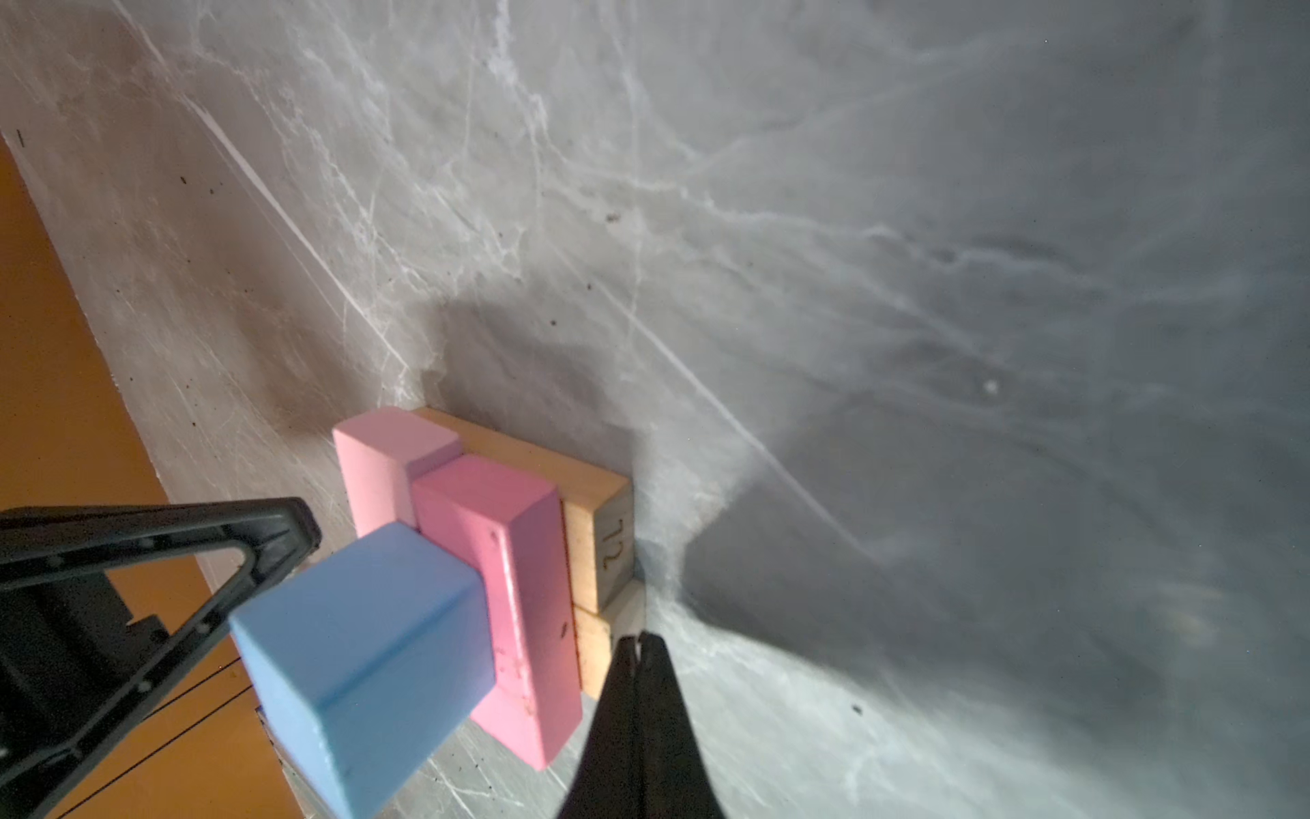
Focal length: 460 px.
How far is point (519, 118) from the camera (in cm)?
8.9
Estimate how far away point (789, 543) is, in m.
0.08
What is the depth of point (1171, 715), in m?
0.06
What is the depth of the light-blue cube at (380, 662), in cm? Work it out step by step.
True span ≈ 4.0 cm
Edges: (324, 560), (431, 753)
Span in pixels = √((431 − 324)² + (753 − 560)²) = 221 px
Depth = focal length × true span ÷ span in pixels = 460 × 4.0 ÷ 221 = 8.3 cm
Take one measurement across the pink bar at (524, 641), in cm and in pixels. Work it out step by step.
True span ≈ 6.5 cm
Edges: (472, 455), (556, 754)
Span in pixels = √((556 − 472)² + (754 − 455)²) = 311 px
